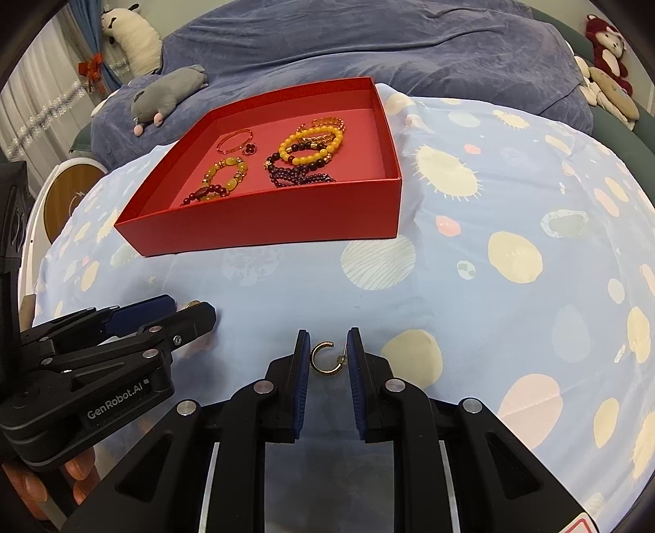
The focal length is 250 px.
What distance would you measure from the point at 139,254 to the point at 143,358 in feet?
0.642

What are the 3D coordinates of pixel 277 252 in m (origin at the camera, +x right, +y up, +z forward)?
(-0.037, 0.017, 0.177)

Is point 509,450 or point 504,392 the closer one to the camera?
point 509,450

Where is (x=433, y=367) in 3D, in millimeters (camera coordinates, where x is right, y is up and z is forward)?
(55, -48, 119)

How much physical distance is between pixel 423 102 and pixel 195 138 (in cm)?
32.9

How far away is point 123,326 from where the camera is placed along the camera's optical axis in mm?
123

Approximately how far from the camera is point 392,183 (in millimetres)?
127

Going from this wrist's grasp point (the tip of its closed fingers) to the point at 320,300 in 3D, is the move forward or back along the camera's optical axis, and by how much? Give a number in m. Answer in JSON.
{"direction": "forward", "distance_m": 0.023}

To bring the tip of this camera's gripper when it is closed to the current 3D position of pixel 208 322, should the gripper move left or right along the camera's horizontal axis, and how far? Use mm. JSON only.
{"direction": "left", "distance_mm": 74}

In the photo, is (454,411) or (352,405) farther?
(352,405)

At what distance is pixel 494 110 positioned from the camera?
0.269m

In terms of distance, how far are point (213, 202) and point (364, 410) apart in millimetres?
143

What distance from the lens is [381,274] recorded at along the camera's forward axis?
0.504 ft

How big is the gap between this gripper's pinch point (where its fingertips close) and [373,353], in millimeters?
23

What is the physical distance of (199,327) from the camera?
131mm

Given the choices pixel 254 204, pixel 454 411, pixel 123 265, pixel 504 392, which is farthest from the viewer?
pixel 123 265

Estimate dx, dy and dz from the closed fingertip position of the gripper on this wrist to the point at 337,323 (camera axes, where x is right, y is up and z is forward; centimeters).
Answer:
(0.4, 1.0, 1.3)

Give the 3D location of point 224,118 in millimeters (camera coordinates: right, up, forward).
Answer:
(-156, 235, 302)

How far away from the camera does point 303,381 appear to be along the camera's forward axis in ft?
0.291

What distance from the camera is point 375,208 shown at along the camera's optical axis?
144mm

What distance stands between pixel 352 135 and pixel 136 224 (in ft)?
0.765

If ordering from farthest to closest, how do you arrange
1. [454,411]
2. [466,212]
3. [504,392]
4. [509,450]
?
[466,212]
[504,392]
[454,411]
[509,450]

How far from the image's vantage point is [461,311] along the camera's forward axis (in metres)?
0.132

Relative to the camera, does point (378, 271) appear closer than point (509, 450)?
No

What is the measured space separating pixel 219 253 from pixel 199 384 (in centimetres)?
10.2

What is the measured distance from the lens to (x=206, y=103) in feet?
2.323

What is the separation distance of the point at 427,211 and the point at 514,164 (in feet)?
0.491
